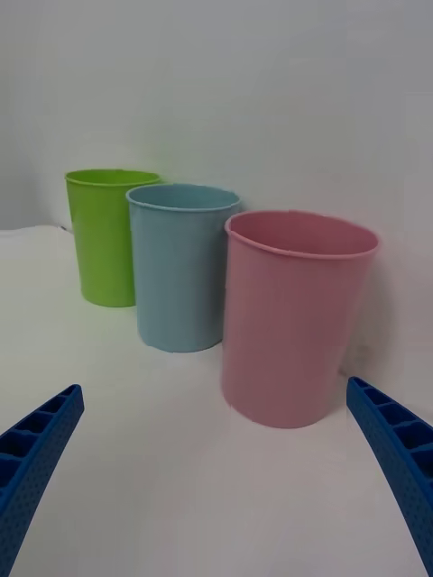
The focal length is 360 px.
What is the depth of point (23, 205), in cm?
111.1
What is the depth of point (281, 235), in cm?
46.0
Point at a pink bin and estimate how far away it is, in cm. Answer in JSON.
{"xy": [292, 301], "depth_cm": 33.7}
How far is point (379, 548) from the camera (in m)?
0.299
